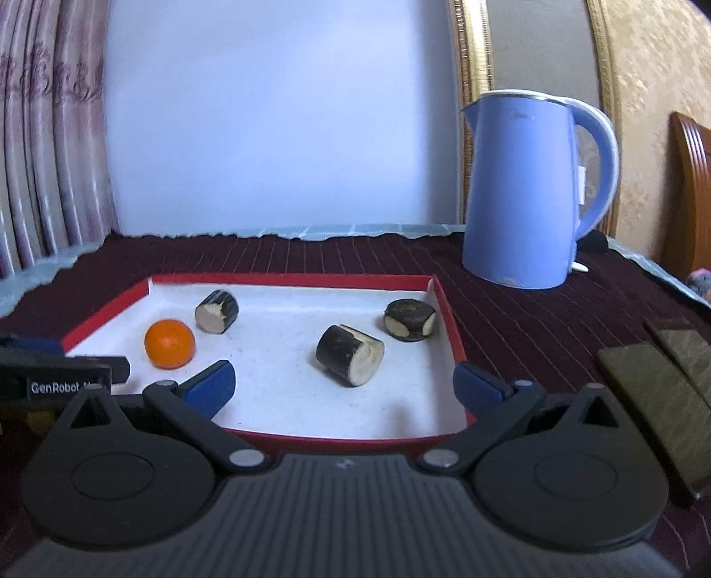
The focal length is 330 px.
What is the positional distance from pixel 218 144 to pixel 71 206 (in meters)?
0.633

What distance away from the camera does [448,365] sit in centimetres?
21.4

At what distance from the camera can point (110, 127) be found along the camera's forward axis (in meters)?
0.930

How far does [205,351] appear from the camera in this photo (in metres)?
0.263

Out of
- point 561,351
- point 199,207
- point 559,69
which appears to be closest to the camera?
point 561,351

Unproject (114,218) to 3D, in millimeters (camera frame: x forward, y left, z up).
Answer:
(1062, 901, 252)

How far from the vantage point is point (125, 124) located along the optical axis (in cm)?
91.3

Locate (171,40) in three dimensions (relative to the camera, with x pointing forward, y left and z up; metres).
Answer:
(0.765, 0.569, 0.799)

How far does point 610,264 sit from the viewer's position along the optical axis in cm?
39.1

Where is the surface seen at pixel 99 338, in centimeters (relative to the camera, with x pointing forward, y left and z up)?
(25.7, 23.9, -5.5)

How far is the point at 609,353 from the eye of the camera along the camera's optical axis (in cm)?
20.6

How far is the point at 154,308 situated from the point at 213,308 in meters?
0.119

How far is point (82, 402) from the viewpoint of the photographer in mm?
64

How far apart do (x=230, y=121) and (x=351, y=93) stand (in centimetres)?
36.1

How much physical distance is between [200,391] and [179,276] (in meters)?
0.280

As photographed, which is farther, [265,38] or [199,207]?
[199,207]

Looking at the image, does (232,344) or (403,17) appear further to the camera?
(403,17)

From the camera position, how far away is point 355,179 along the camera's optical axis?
843 mm

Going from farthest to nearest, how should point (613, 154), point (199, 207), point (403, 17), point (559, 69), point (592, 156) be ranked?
point (199, 207), point (403, 17), point (592, 156), point (559, 69), point (613, 154)

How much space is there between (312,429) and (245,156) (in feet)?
2.853

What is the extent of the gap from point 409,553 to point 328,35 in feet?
3.142

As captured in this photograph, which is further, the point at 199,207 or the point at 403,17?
the point at 199,207

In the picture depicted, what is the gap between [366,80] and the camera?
0.732 metres
